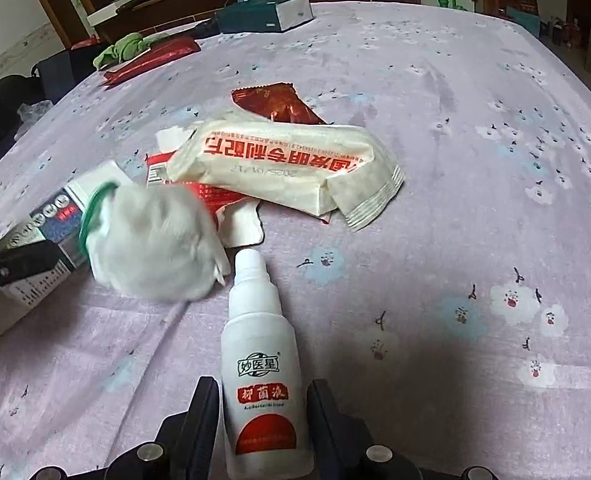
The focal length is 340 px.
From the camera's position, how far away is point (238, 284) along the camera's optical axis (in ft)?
0.447

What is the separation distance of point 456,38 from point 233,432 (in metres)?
0.528

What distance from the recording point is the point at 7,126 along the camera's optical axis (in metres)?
0.969

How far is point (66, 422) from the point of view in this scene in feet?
0.416

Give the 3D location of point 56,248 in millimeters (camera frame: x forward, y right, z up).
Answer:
(168, -141, 0)

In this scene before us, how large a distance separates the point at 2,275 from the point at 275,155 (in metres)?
0.159

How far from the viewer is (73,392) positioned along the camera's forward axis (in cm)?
13.9

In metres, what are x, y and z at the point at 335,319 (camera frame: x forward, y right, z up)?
(0.147, 0.018, -0.034)

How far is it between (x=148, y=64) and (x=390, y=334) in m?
0.551

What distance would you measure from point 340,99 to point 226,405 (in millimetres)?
258

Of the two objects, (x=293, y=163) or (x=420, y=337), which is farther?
(x=293, y=163)

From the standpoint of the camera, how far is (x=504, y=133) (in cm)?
22.3

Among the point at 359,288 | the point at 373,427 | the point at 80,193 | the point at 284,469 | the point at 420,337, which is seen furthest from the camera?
the point at 80,193

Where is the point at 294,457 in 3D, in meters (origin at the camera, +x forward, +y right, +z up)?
(0.089, 0.001, -0.066)

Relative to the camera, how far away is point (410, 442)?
0.106 meters

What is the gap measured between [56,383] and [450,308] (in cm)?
20.8

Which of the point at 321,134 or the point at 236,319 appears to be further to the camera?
the point at 321,134

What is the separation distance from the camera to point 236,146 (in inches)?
6.75

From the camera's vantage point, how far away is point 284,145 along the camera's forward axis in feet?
0.556

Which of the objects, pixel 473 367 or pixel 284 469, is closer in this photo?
pixel 284 469

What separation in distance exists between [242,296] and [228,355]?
0.025 meters

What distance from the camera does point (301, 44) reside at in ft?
1.343

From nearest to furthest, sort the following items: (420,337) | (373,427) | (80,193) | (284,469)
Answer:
(284,469), (373,427), (420,337), (80,193)
